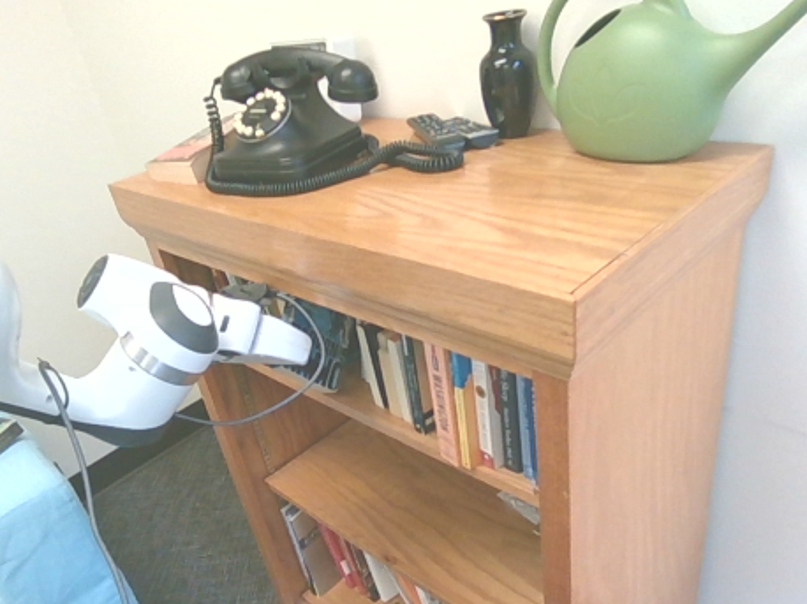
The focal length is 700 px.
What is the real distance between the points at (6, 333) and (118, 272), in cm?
19.3
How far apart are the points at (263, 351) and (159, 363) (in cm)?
14.2
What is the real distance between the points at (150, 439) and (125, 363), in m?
0.097
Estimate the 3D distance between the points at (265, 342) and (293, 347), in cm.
3.7
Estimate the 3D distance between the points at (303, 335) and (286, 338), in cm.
2.6
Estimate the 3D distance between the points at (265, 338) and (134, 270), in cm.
16.4
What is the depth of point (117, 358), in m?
0.730
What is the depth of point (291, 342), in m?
0.849
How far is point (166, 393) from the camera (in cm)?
73.8
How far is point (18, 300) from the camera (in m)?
0.583
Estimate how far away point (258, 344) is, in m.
0.831
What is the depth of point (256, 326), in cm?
82.4
